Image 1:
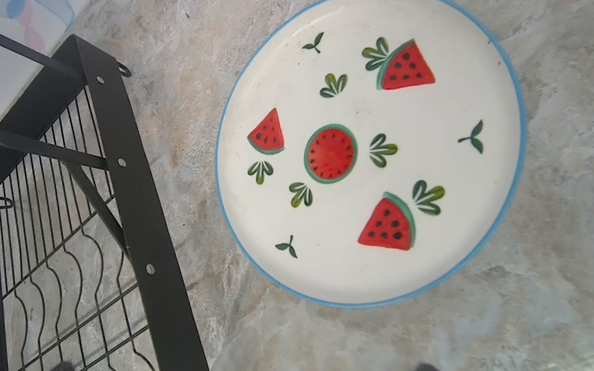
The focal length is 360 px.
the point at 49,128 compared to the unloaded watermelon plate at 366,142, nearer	The unloaded watermelon plate at 366,142.
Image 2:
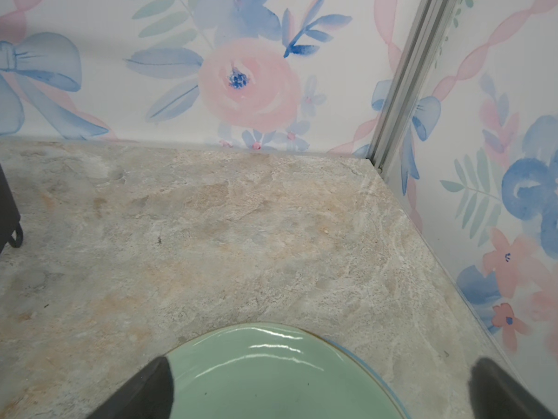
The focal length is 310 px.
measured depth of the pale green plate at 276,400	22.5 cm.
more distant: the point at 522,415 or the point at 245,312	The point at 245,312.
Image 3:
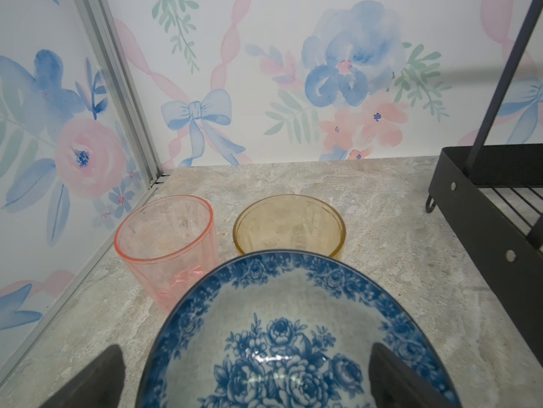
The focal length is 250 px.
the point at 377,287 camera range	12.6 cm.
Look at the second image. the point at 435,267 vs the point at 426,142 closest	The point at 435,267.
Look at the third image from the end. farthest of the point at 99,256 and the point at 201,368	The point at 99,256.
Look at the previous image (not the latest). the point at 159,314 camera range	27.3 cm.
